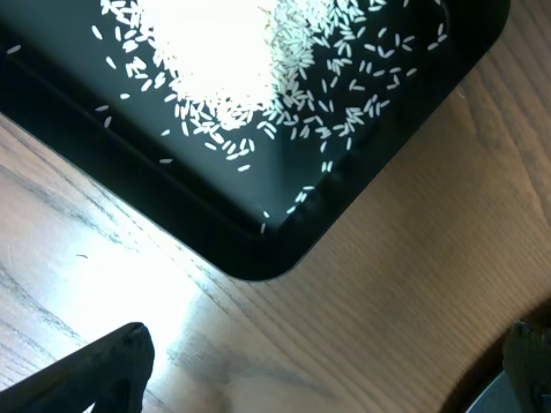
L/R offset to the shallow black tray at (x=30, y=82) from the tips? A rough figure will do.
Taken left-right from the claw, the shallow black tray at (x=30, y=82) is located 0.14 meters to the left.

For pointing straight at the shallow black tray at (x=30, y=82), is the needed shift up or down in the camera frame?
In the wrist camera image, pointing straight at the shallow black tray at (x=30, y=82) requires the gripper to move up.

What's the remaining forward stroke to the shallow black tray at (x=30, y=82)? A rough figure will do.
Projected onto the approach axis, the distance from the fingertips to the shallow black tray at (x=30, y=82) comes to 0.11 meters.

